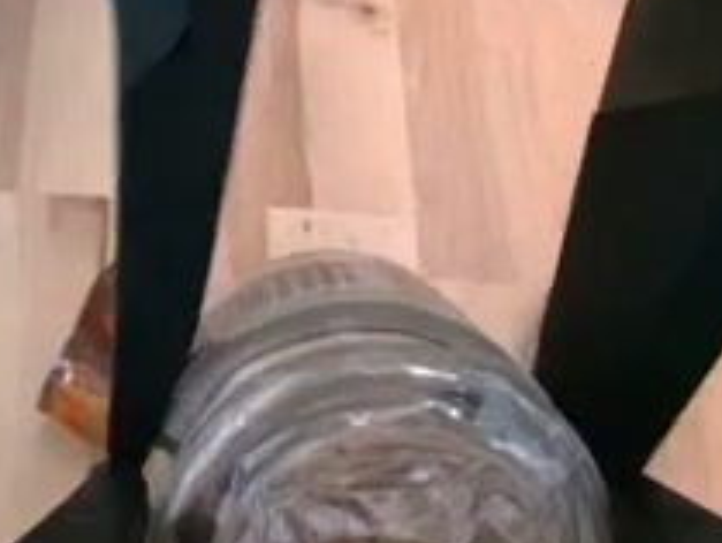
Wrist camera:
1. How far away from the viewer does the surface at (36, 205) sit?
That's 30.1 cm.
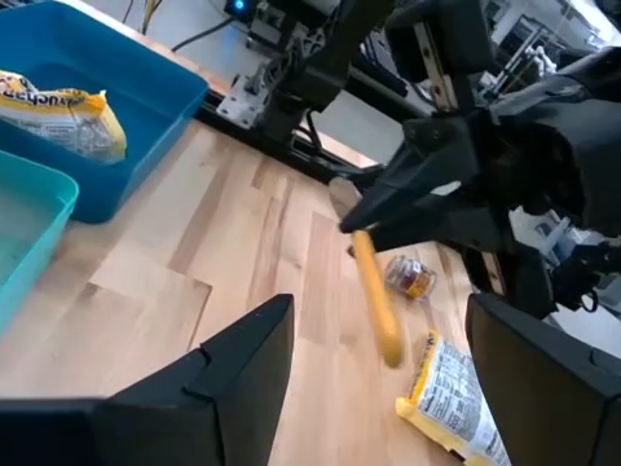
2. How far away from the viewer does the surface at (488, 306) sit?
That's 9.2 cm.
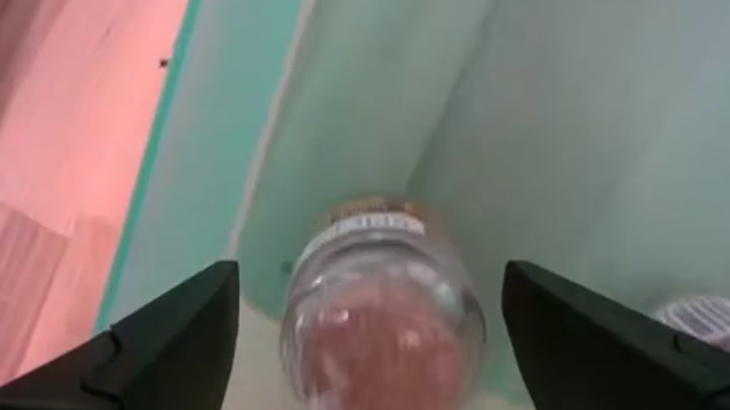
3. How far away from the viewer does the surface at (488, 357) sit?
That's 16.1 cm.
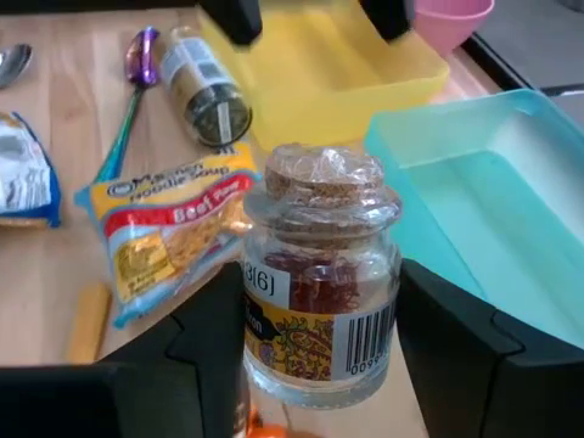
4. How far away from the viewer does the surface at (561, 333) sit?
That's 29.4 cm.
